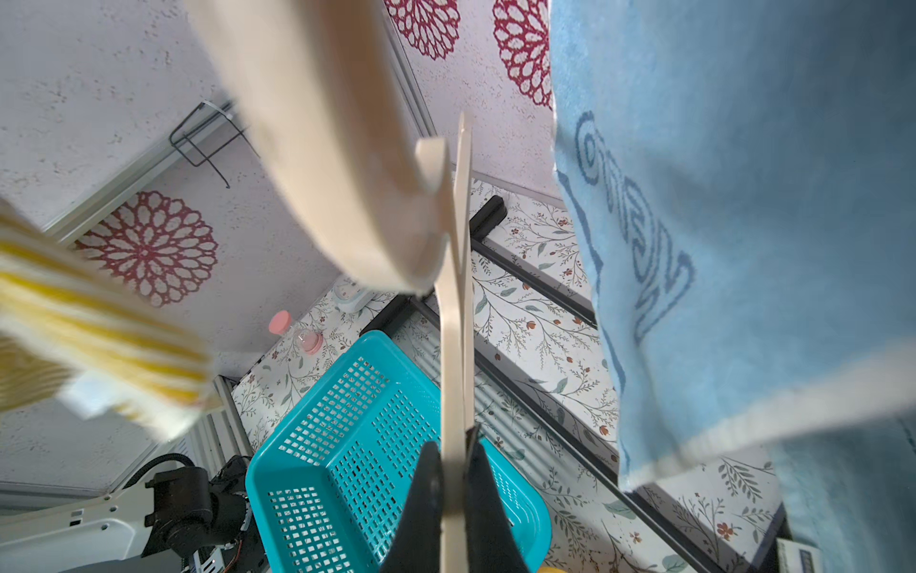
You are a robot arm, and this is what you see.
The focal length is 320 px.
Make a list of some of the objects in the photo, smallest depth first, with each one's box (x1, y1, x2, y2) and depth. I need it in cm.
1. teal plastic basket: [246, 331, 551, 573]; 49.8 cm
2. clear plastic container: [332, 275, 375, 313]; 68.6 cm

